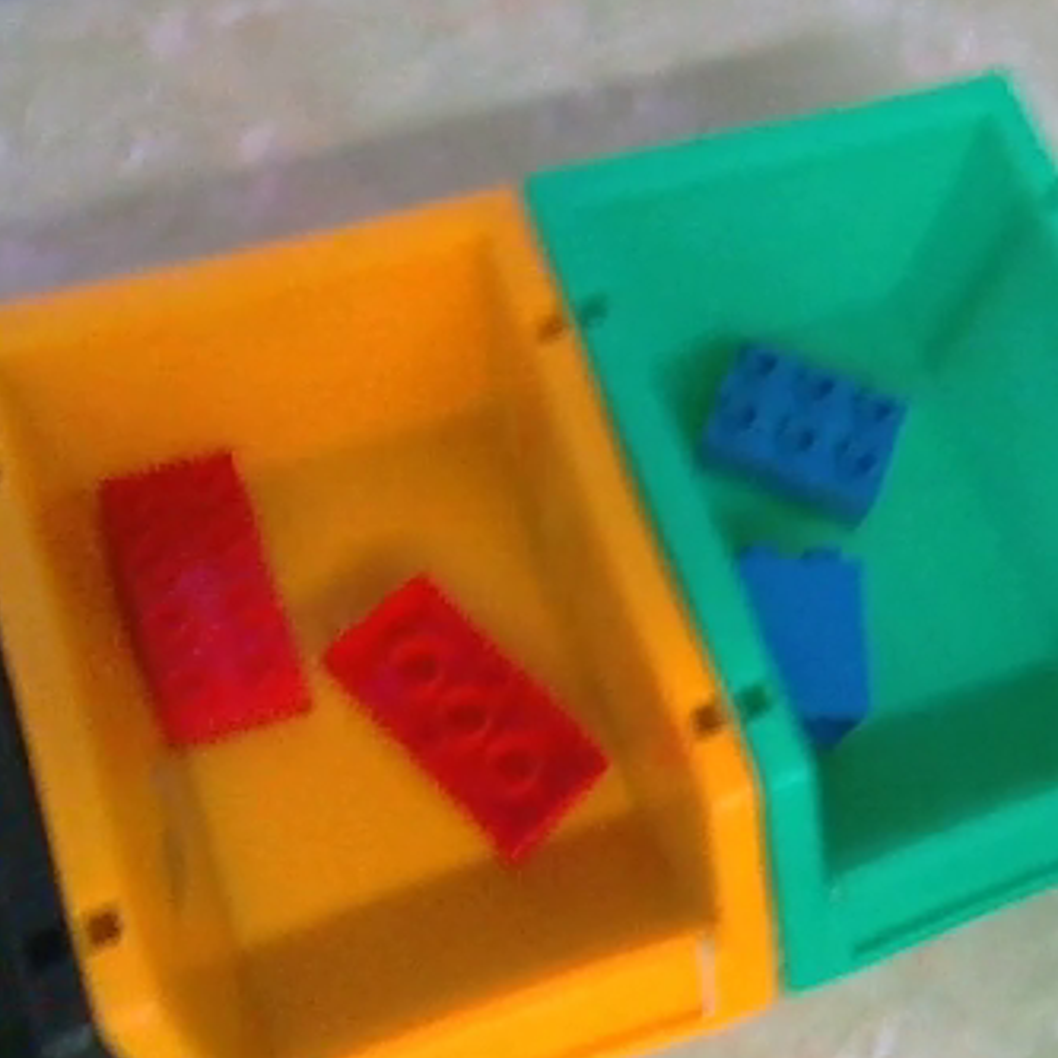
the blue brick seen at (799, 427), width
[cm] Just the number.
4.5
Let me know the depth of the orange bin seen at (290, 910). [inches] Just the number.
11.4
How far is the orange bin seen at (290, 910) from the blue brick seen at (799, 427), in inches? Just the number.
6.8
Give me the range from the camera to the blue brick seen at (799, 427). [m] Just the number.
0.320
